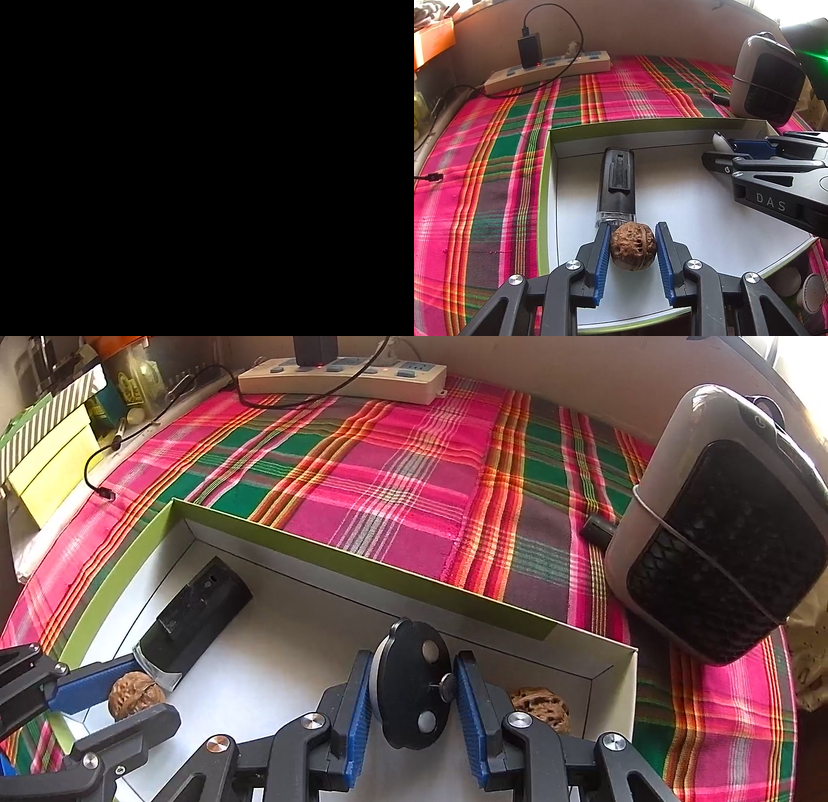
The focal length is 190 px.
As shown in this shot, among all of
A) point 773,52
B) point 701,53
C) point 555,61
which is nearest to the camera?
point 773,52

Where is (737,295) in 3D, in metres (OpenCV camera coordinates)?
(0.046, 0.051, 0.054)

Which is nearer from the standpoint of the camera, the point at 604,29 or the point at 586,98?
the point at 586,98

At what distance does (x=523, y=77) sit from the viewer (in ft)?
0.985

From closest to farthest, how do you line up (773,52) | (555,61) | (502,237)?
(502,237) → (773,52) → (555,61)

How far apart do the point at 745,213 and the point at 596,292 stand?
144mm

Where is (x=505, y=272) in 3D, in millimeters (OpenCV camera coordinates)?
(-87, 75, 108)

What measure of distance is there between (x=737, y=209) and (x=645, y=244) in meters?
0.099

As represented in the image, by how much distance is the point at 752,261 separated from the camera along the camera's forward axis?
112 millimetres

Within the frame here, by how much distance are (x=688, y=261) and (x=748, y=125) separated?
185mm

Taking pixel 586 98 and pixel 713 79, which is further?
pixel 713 79

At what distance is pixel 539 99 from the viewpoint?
26.7 centimetres

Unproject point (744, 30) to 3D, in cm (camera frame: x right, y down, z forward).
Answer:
(34.5, -40.9, 36.6)

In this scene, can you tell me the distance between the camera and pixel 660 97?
0.874 ft

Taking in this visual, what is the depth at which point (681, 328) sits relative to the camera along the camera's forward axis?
87mm

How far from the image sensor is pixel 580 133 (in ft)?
0.533

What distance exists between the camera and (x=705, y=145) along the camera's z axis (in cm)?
19.5

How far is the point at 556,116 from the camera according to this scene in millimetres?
229

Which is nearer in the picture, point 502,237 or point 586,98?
point 502,237

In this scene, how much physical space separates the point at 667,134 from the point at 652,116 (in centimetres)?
6.0

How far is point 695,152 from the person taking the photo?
18.7 centimetres

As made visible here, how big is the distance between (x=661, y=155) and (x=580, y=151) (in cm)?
7.7
